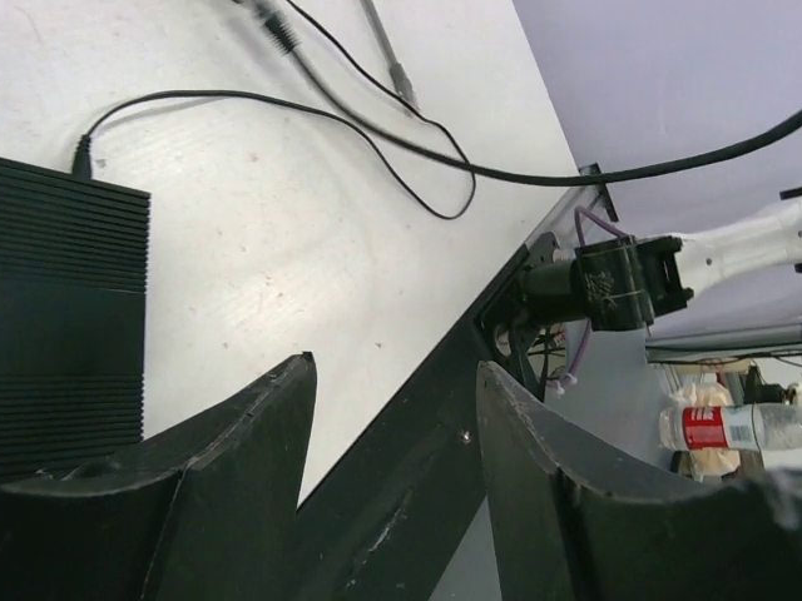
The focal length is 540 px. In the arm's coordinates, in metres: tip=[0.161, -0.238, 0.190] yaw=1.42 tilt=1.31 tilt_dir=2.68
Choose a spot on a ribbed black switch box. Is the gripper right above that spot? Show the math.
Ribbed black switch box: pixel (50, 343)
Going straight down, the gripper lands at: (147, 403)
Error right in the image ≈ -0.044 m
Error up in the image ≈ 0.021 m
Image right, in the arm's axes = (cos(yaw), sin(yaw)) = (cos(1.42), sin(1.42)) = (0.150, 0.989)
Image up, in the arm's axes = (-sin(yaw), cos(yaw)) = (-0.989, 0.150)
Move = error right × image right + error up × image up = -0.044 × (0.150, 0.989) + 0.021 × (-0.989, 0.150) = (-0.027, -0.040) m
Target = tip + move = (0.161, -0.238) + (-0.027, -0.040) = (0.134, -0.278) m
Length of the move = √((-0.027)² + (-0.040)²) = 0.048 m
Lined up (within 0.02 m)? 0.048 ≥ 0.02, so no
